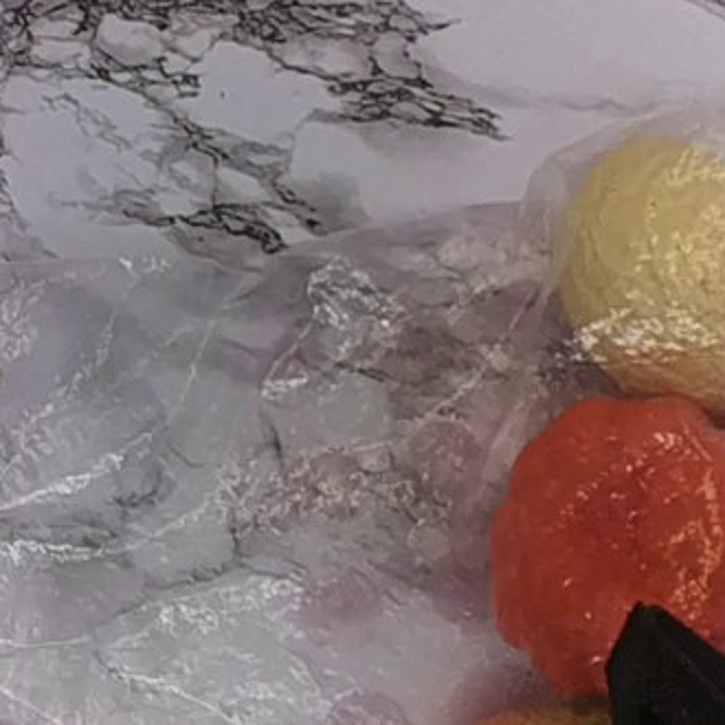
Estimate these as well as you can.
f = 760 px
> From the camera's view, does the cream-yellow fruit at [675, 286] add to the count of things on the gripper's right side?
Yes.
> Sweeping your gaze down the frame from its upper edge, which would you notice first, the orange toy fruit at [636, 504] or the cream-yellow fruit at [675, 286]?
The cream-yellow fruit.
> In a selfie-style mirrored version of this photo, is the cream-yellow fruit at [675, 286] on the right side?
No.
